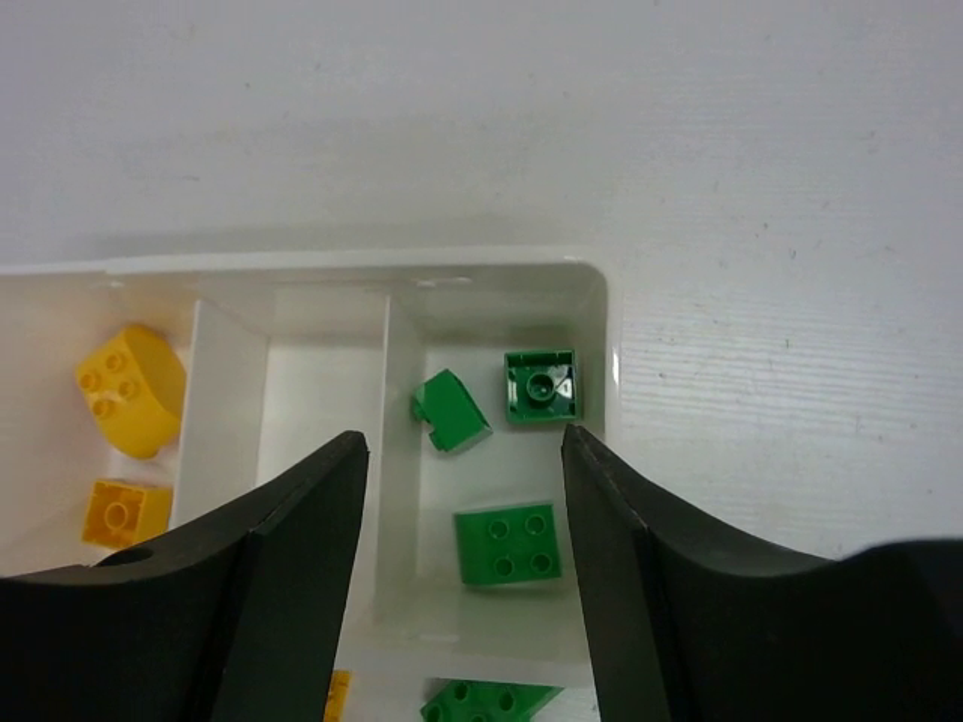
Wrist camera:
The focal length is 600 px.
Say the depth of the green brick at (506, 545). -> Roughly 25.8 cm.
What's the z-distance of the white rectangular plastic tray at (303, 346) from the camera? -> Roughly 31.2 cm.
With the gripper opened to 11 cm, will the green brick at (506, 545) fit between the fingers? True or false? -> True.
